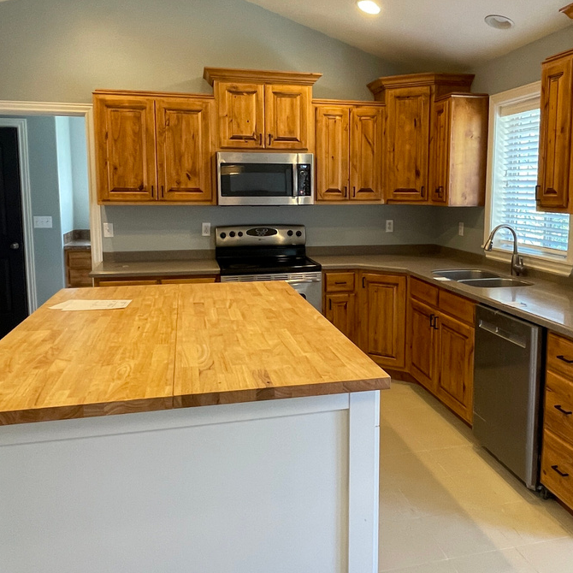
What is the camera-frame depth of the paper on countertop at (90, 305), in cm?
241.0
